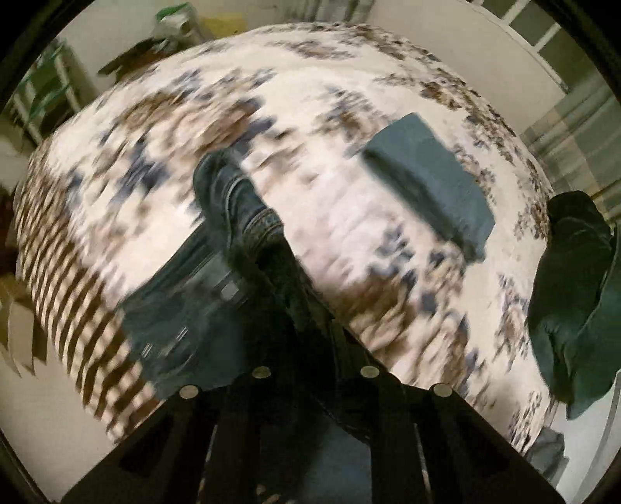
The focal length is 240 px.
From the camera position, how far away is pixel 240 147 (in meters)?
0.34

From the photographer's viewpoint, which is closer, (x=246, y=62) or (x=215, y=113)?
(x=215, y=113)

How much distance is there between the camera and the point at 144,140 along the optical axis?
0.30m

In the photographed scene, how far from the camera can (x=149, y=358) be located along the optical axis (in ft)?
0.73

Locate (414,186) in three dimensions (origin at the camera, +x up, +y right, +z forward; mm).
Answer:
(144, 196, 410)

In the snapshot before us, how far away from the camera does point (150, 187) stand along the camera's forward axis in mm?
286

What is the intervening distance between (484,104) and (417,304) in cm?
128.2

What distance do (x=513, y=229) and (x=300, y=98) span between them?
26.90 inches

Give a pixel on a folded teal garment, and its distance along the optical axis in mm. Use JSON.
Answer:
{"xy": [427, 182], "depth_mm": 394}

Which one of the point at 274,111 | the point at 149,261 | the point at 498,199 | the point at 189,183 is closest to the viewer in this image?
the point at 149,261

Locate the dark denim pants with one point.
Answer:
[241, 216]

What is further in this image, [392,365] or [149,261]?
[392,365]

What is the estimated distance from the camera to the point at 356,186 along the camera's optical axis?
1.257 ft

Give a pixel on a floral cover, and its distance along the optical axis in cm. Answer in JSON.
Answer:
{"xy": [349, 240], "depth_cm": 35.0}

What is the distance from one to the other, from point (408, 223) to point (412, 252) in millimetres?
55

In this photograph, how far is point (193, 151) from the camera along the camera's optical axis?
32.0 cm

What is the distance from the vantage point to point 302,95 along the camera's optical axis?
421 millimetres

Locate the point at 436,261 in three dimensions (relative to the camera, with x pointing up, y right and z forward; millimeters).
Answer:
(1, 226, 391)

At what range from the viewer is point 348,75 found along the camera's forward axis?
1.651 feet

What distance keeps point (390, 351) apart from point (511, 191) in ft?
2.41
